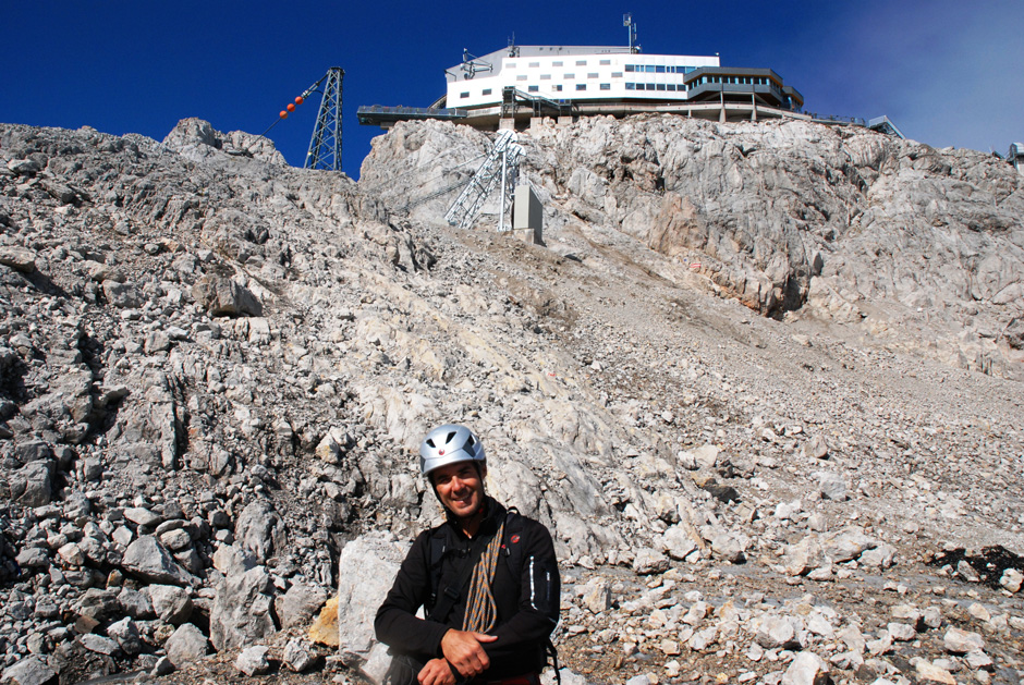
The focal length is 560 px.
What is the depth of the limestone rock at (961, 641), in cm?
495.7
